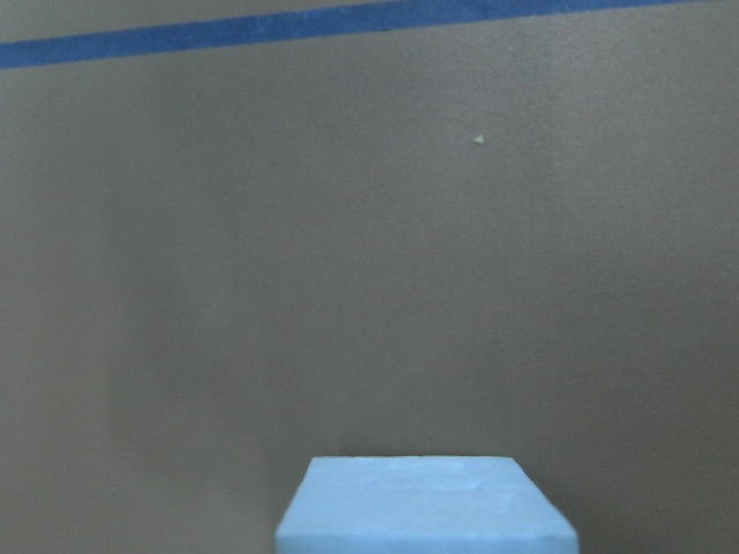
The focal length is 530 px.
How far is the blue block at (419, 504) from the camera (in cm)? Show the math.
Physical size ≈ 6.1 cm
Opposite edges: (291, 504), (551, 504)
Size in the image = 551 - 291 = 260 px
Depth = focal length × physical size / size in the image = 530 × 6.1 / 260 = 12.4 cm
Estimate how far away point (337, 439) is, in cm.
17.3
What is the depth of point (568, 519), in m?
0.162
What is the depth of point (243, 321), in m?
0.180
